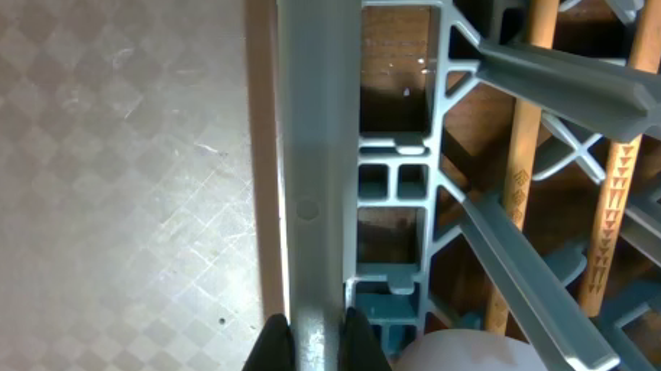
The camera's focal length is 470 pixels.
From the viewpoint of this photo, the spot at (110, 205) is 18.2 cm away.
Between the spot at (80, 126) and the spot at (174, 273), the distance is 7.0 cm.
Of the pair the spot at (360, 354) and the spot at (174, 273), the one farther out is the spot at (174, 273).
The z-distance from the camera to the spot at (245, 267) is 19.2 cm.
